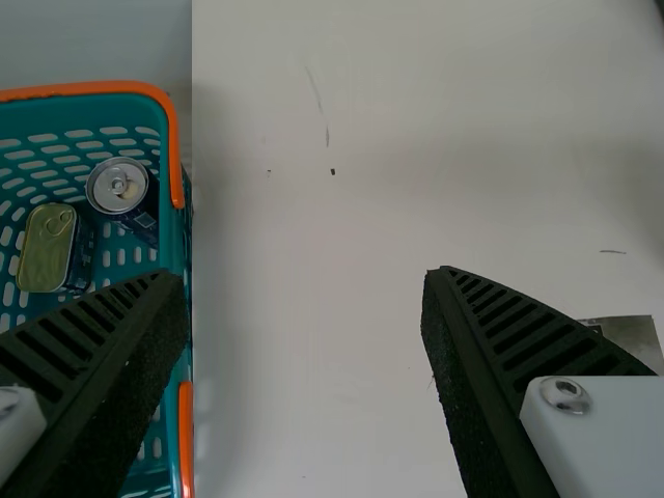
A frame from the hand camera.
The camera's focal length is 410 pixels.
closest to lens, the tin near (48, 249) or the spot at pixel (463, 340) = The spot at pixel (463, 340).
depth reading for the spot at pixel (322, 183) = 366 millimeters.
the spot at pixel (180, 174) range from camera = 300 millimeters.
